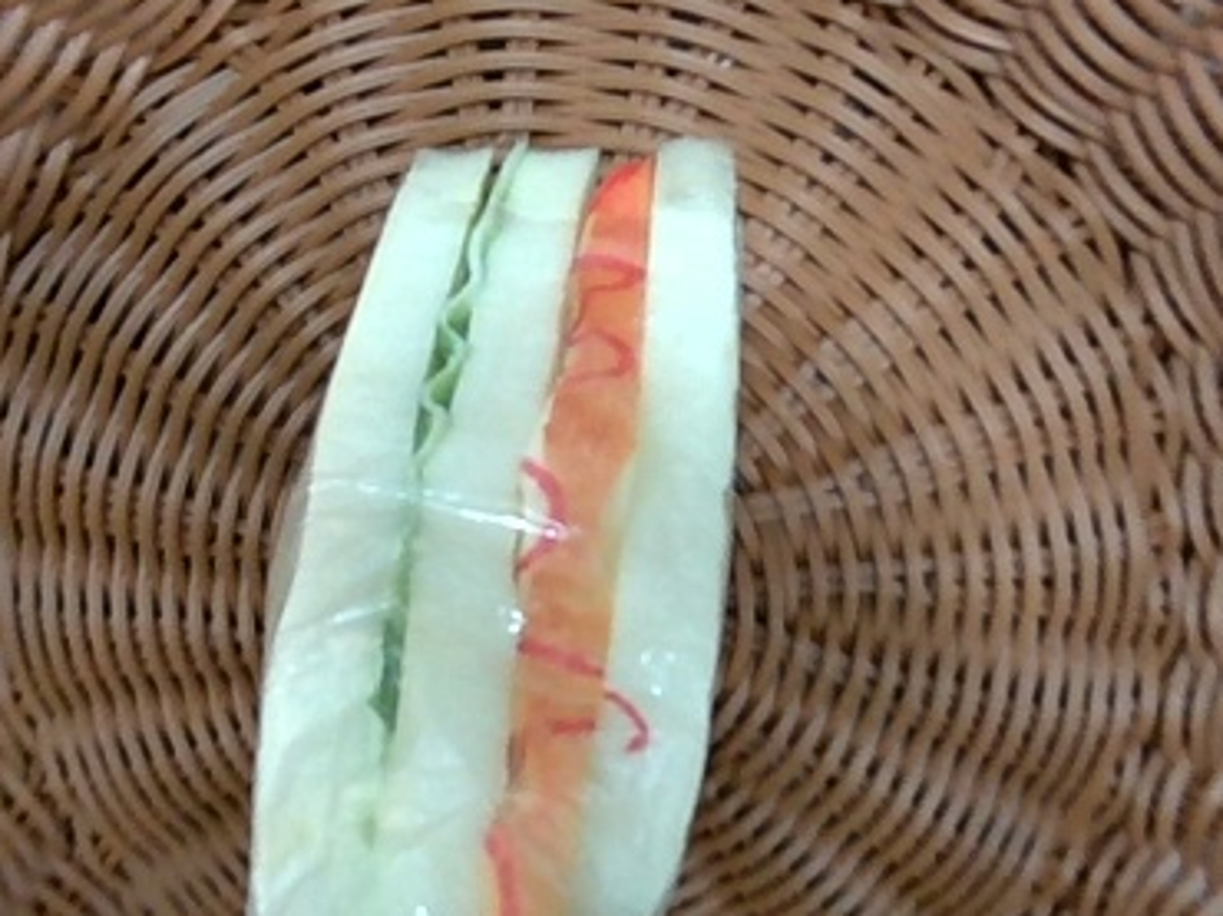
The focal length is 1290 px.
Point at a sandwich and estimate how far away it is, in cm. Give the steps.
Location: (507, 672)
Endpoints: (261, 693), (704, 742)
Apparent size = √((704 − 261)² + (742 − 693)²) = 446 px
Physical size ≈ 5.0 cm
Distance from the camera = focal length × physical size ÷ apparent size = 1290 × 5.0 ÷ 446 = 14.5 cm
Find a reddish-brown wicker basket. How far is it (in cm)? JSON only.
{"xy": [1085, 375], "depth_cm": 21.3}
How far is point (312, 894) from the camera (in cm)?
13.2
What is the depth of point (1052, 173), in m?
0.207
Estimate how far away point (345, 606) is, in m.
0.148
